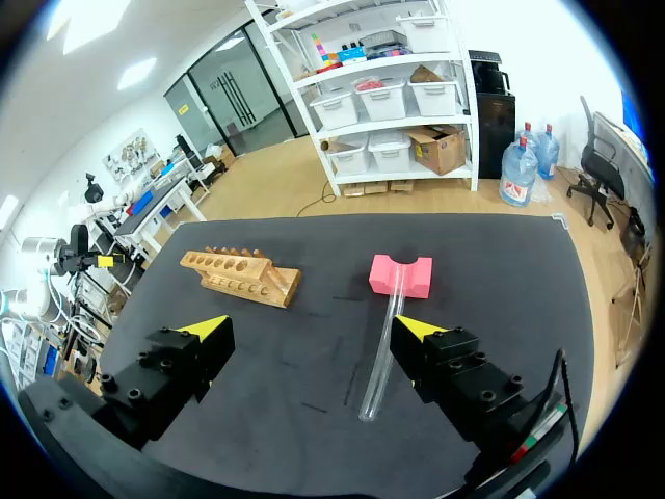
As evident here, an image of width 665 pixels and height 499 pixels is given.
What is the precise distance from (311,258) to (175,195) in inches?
162.96

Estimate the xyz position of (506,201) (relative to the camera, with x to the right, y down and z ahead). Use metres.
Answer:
(1.334, -0.292, 1.121)

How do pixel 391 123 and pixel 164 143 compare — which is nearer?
pixel 391 123

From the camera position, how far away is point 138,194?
1.48 meters

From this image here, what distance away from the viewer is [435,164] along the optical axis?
1.29 meters

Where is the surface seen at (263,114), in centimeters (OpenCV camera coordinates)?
(-95.6, -218.5, 323.6)

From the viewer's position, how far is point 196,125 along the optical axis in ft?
12.22

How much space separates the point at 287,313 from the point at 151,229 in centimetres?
426.8

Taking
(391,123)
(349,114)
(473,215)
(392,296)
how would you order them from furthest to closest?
(349,114) → (391,123) → (473,215) → (392,296)

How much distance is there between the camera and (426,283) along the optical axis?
24.0cm

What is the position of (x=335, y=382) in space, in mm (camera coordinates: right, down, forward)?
(20, 174, 233)

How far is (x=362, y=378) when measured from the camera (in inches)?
8.86

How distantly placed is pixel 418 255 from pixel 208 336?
1.019 ft

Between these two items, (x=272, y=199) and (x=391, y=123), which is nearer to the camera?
(x=391, y=123)

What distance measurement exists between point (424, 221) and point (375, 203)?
4.299ft

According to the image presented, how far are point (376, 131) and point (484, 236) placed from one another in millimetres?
1534

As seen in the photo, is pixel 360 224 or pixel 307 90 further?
pixel 307 90

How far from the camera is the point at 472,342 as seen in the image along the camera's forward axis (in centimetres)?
6.2

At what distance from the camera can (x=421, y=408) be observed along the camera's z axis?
0.17 meters

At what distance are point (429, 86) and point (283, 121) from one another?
9.484ft

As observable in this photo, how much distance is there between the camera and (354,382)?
0.23 m

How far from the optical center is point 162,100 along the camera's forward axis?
10.986ft

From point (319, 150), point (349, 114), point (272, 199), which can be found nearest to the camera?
point (349, 114)
